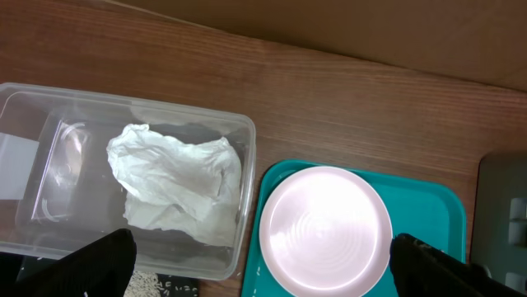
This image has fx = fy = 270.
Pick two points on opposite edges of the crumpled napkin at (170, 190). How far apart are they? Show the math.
Real size ≈ 13.0 cm
Edges: (164, 230), (179, 140)
Size in pixels = √((179 − 164)² + (230 − 140)²) = 91 px
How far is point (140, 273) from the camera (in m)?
0.37
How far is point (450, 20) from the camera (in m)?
0.33
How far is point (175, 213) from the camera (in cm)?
37.6
